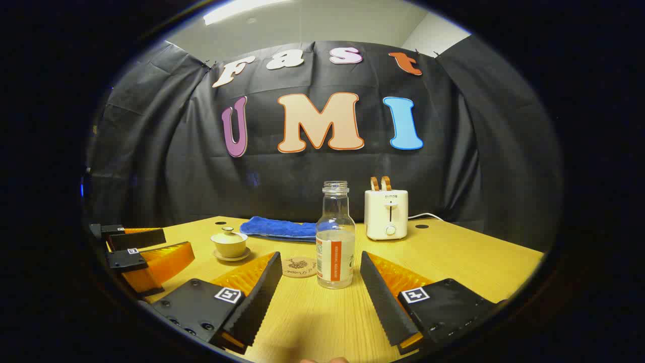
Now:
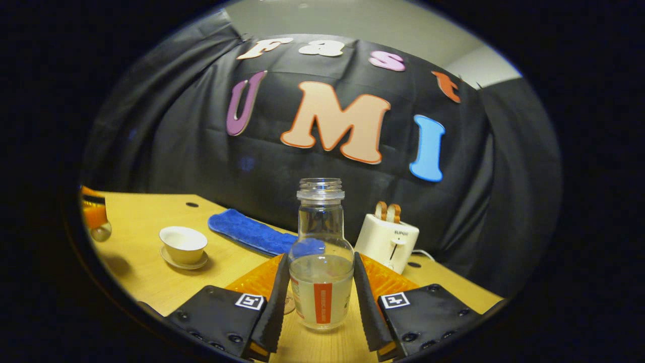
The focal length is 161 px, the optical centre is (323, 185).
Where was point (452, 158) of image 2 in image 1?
[428, 124]
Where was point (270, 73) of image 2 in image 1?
[249, 95]
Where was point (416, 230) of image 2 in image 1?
[404, 191]
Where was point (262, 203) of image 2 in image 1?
[280, 205]
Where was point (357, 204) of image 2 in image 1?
[355, 185]
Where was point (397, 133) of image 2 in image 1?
[371, 118]
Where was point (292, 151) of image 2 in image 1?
[290, 157]
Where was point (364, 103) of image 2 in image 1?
[336, 101]
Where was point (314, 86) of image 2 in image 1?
[291, 98]
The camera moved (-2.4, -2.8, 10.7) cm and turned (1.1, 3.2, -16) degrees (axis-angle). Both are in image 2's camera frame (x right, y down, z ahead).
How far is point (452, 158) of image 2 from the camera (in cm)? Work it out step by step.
In image 1: (428, 124)
Lens distortion: too large to triangulate
Estimated depth ≈ 50.1 cm
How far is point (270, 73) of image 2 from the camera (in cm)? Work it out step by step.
In image 1: (249, 95)
Lens distortion: too large to triangulate
Estimated depth ≈ 54.0 cm
